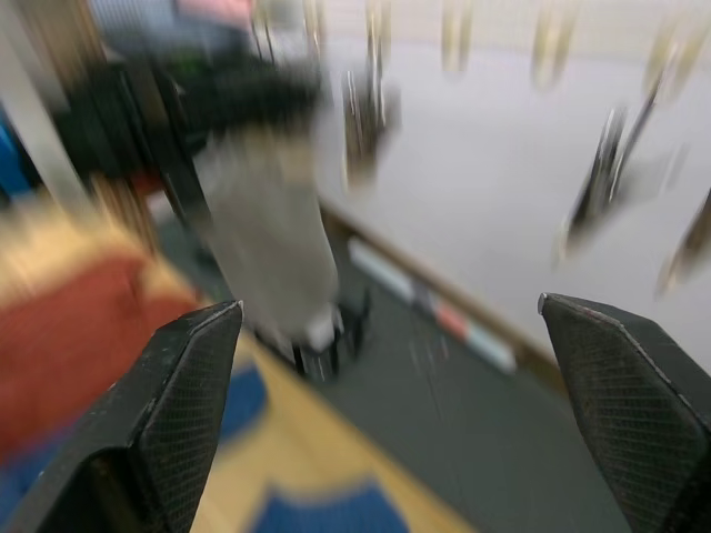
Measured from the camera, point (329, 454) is 312 mm away.
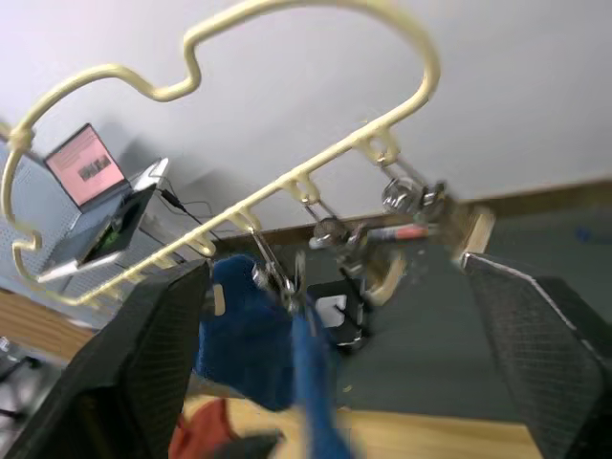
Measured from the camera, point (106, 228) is 1085 mm away.
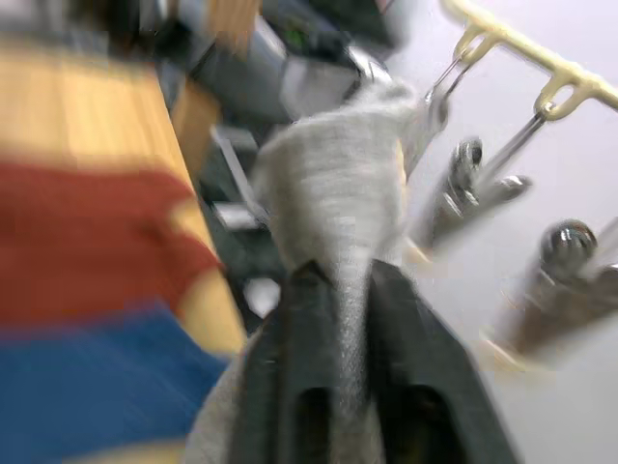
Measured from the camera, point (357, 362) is 71 mm away.
